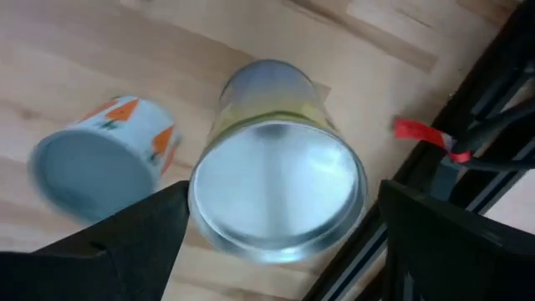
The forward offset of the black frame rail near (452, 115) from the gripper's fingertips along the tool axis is 7.8 cm.
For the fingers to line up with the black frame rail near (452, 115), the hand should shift 11.1 cm right.
